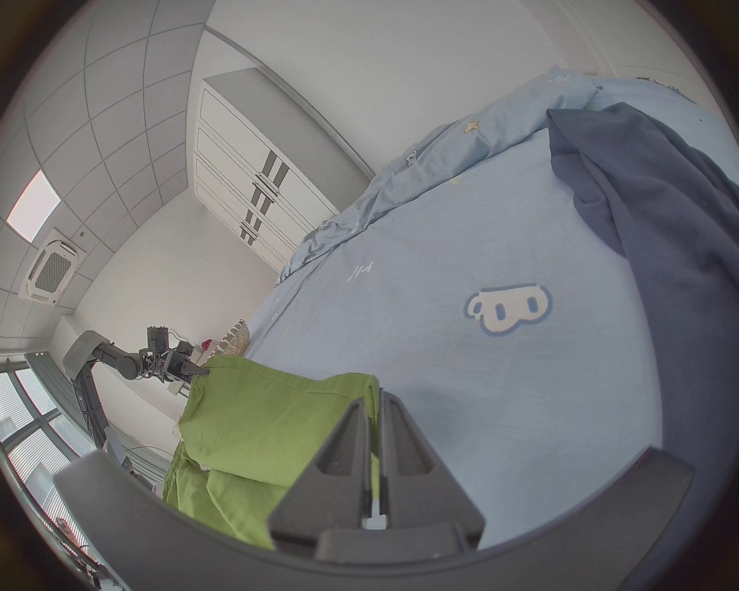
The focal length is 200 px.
depth of point (343, 138) -> 1.29 metres
How far is point (416, 239) from me, looking through this camera? -> 0.25 metres
Tell me by how much point (193, 231) is farther from the camera than point (469, 282). -> 2.44 metres
Point (218, 328) is how far from the camera? -> 2.74 metres
how much further is point (219, 301) than point (372, 211) from the cam -> 2.29 metres
Could you tell me how far apart point (218, 328) and point (193, 231) really are? -> 1.69 metres
For the log: distance between point (416, 239) and point (372, 211)? -> 0.28 metres
